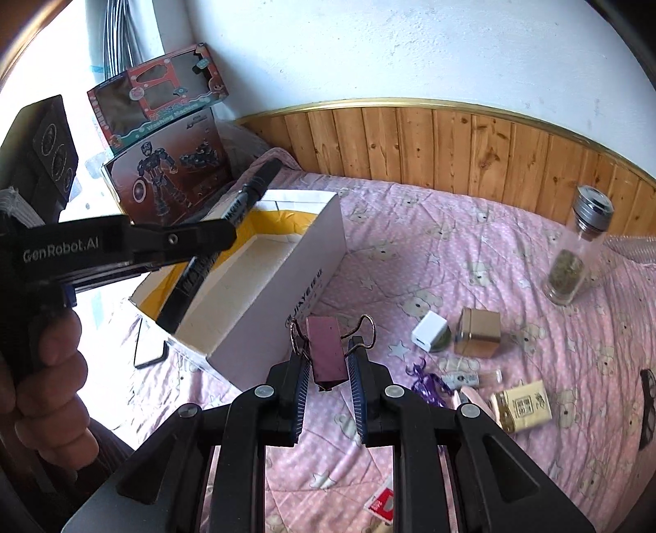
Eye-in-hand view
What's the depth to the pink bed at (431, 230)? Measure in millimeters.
460 mm
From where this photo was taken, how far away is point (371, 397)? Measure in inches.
3.0 in
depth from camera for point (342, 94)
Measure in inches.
20.8 in
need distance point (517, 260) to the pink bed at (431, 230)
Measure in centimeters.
18.1 cm
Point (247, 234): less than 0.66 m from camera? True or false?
true
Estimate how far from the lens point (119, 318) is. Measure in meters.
0.460 m
